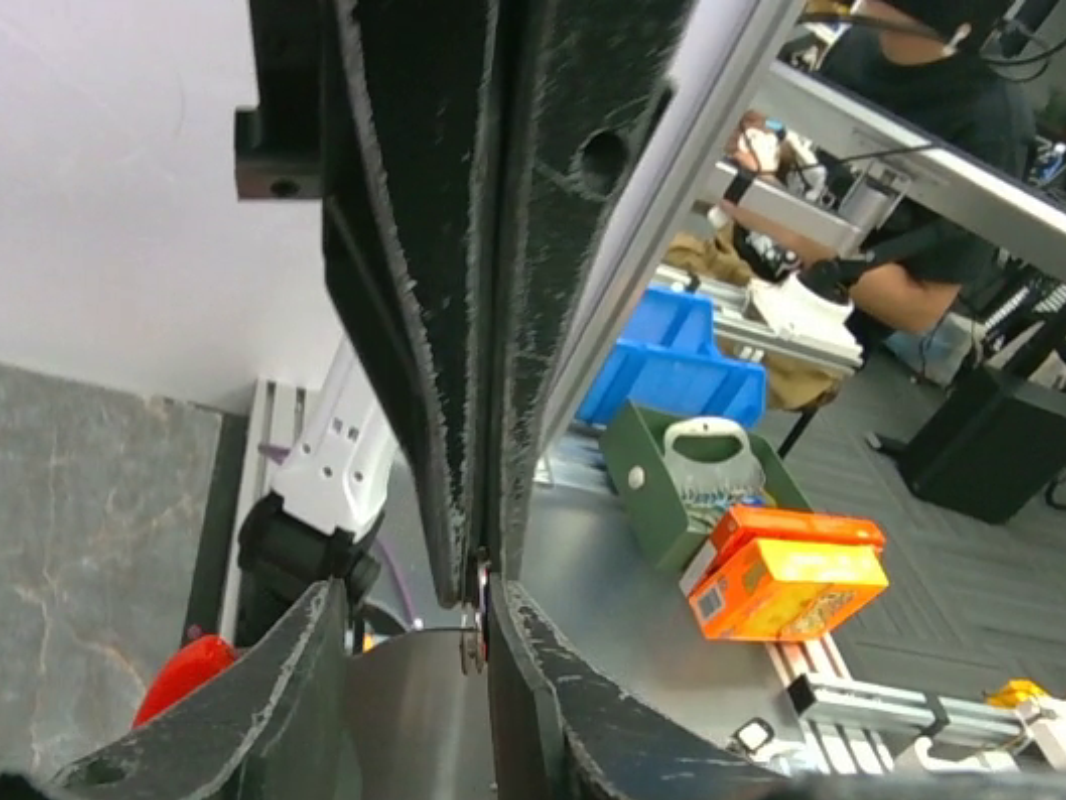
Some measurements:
The estimated distance from the orange box @ (786, 589) to the green box @ (670, 535) is 11.8 cm.
Physically, the orange box @ (786, 589) is about 16.0 cm in length.
